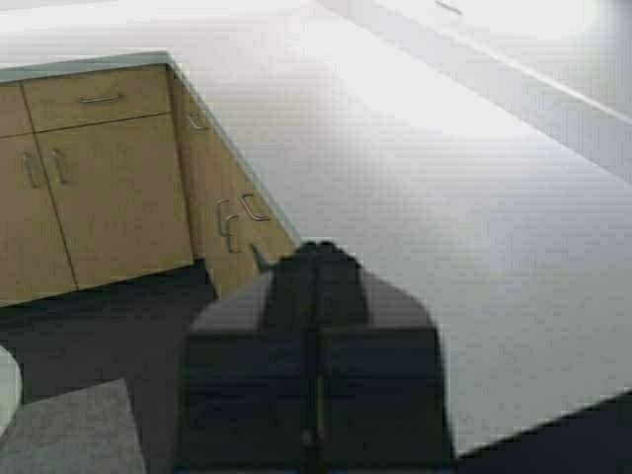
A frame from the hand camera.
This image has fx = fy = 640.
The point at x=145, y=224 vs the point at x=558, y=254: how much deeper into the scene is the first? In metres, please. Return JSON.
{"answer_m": 1.05}

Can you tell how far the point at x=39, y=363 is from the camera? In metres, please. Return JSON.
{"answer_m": 1.79}

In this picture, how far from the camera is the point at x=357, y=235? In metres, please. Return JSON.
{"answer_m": 0.90}

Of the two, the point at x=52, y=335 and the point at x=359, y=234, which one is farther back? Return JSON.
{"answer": "point at x=52, y=335"}

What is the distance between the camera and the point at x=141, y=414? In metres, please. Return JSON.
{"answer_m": 1.65}

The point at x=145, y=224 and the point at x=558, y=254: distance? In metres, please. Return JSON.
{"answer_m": 1.39}

